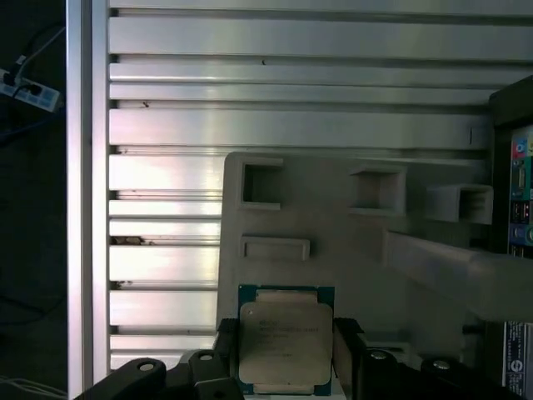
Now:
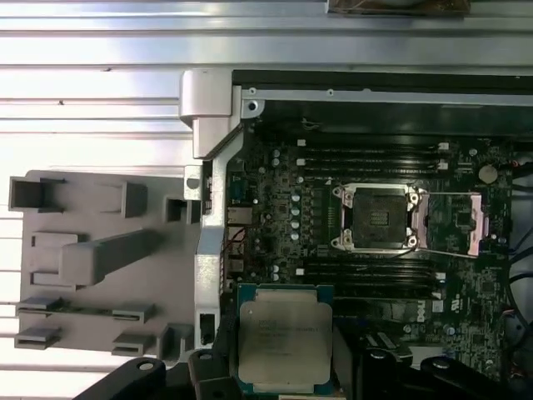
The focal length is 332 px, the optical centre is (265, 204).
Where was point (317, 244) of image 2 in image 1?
out of view
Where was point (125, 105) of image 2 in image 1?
[359, 66]
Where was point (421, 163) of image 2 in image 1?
out of view
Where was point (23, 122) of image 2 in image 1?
[218, 88]
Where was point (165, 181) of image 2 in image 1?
[417, 167]
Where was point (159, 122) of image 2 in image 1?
[405, 89]
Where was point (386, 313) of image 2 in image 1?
out of view
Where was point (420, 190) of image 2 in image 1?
out of view
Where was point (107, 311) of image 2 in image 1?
hidden
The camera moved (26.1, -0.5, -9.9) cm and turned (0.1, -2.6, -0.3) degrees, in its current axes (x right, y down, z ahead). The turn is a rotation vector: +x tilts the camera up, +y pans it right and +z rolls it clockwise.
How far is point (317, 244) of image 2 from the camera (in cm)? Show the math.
In image 1: out of view, so can't triangulate
Depth by eye ≈ 36.2 cm
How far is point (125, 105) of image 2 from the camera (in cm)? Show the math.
In image 1: (359, 66)
Lens distortion: small
Without the rotation = (359, 66) rotated by (-0.1, 2.6, 0.3) degrees = (376, 65)
Shift in x = 376 − 125 = 251 px
Pixels from centre = 376 − 265 = 111 px
Depth = (focal length × move right − pixels from centre × move ahead) ÷ shift = (332 × 26.1 − 111 × (-9.9)) ÷ 251 = (8665.2 − (-1098.9)) ÷ 251 = 9764.1 ÷ 251 = 38.9 cm
